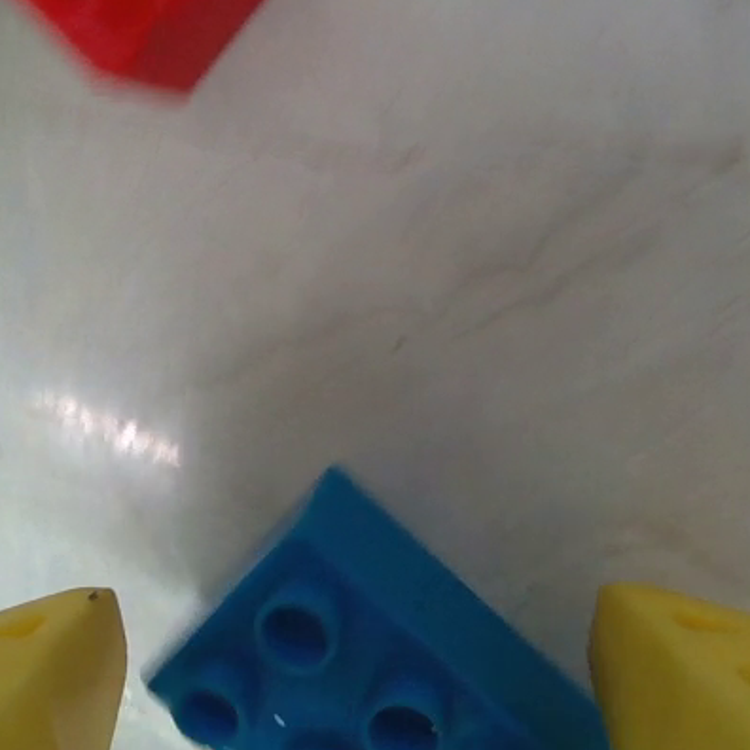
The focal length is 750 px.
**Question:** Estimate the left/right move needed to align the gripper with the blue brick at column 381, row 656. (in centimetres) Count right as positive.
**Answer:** 0.3

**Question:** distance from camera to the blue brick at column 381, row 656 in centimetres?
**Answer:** 8.5

